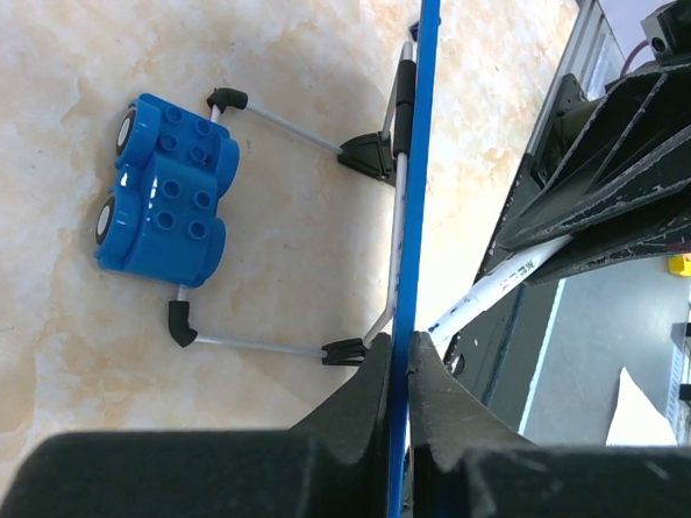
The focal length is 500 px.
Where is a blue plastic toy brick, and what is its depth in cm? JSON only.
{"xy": [159, 226], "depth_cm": 23.3}
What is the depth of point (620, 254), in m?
0.172
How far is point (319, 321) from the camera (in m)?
0.342
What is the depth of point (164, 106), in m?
0.258
